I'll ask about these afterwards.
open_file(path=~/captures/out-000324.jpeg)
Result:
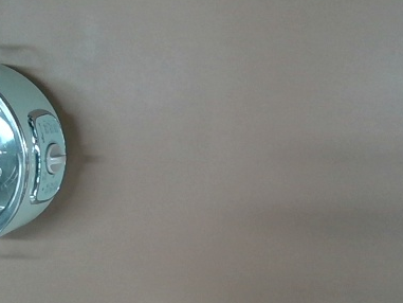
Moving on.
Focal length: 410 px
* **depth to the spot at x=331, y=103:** 0.593 meters
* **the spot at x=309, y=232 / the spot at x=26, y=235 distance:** 0.437 meters
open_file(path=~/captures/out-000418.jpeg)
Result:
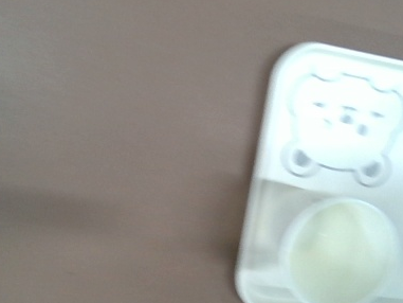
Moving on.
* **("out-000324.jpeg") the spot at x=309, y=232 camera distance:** 0.612 meters
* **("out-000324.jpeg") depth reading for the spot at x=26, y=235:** 0.636 meters
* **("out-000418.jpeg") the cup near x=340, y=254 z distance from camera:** 0.327 meters
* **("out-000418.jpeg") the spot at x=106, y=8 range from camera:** 0.305 meters
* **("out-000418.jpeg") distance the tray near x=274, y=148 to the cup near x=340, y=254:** 0.103 meters
